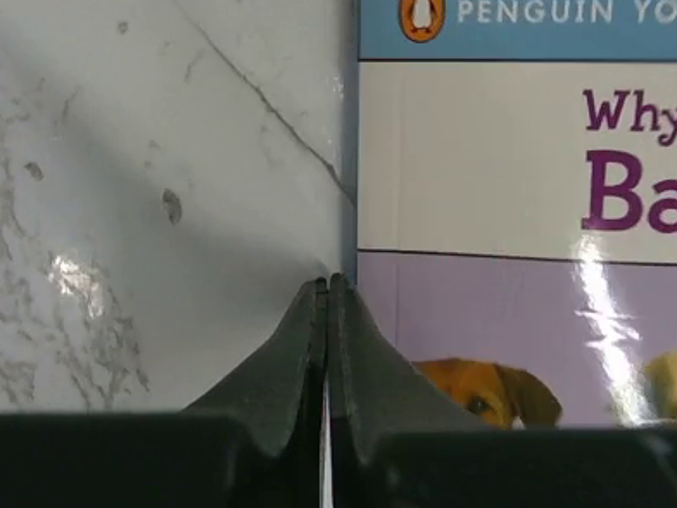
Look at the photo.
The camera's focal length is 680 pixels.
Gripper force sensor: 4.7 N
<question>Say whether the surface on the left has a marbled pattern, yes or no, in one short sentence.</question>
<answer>Yes, the surface on the left has a marbled pattern.</answer>
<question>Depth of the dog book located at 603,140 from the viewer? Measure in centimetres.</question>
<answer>13.6 cm</answer>
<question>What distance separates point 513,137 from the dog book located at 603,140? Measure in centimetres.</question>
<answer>1.8 cm</answer>
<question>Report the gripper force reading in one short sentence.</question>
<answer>The gripper force reading is 4.7 N.</answer>
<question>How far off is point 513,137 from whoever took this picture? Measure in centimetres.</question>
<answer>13.8 cm</answer>
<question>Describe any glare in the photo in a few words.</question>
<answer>Bright reflections on glossy surfaces.</answer>
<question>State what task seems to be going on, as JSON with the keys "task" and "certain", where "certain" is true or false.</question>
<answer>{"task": "positioning the gripper at the edge of a book, perhaps to pick it up or move it", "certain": false}</answer>
